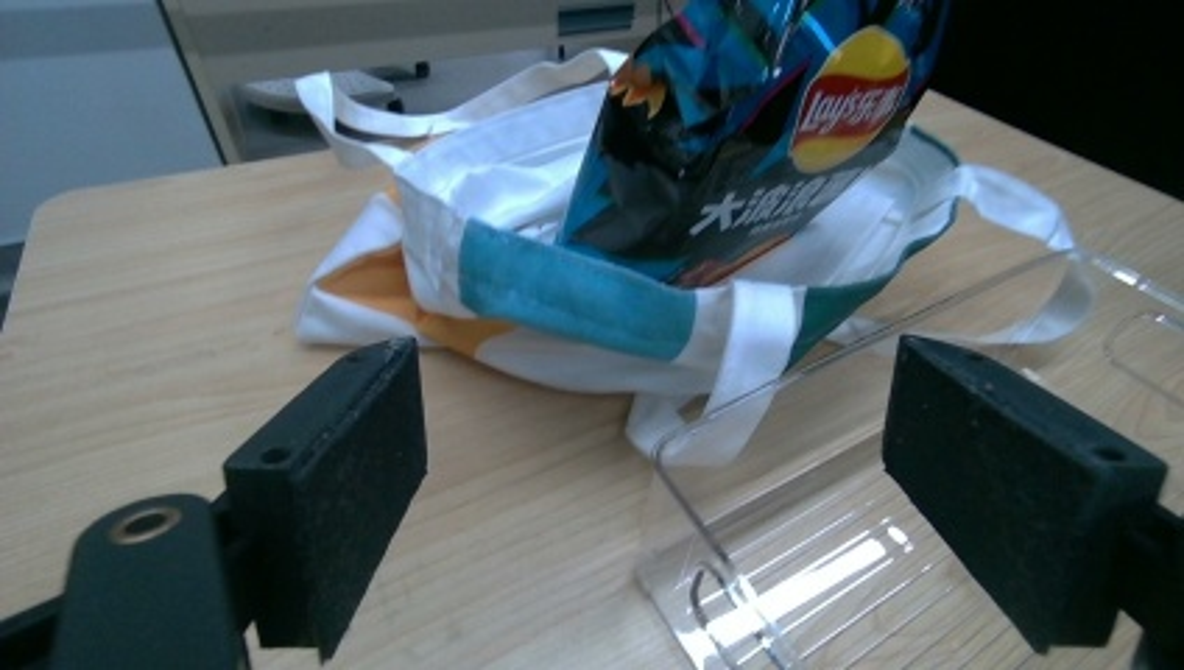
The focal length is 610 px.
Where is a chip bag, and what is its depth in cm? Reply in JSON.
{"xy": [763, 99], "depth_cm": 20.8}
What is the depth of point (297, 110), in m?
1.715
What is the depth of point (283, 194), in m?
0.431
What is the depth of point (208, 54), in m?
1.179
